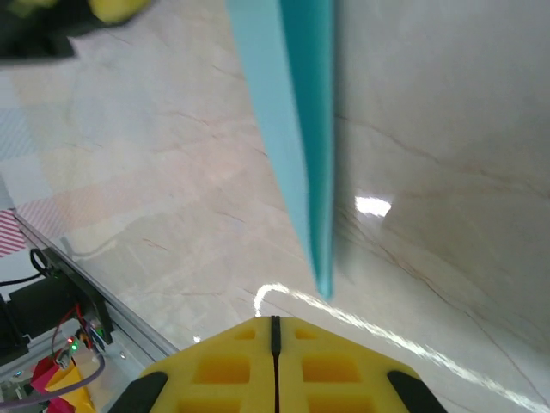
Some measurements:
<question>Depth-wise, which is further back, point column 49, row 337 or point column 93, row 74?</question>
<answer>Point column 49, row 337.</answer>
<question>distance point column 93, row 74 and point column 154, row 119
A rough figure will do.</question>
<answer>63 mm.</answer>
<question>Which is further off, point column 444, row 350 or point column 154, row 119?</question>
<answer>Point column 154, row 119.</answer>
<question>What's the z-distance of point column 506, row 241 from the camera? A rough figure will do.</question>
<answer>77 mm.</answer>
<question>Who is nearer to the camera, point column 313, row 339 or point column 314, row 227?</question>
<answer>Point column 313, row 339.</answer>
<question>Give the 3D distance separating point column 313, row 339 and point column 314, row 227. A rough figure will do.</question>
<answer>41 mm.</answer>
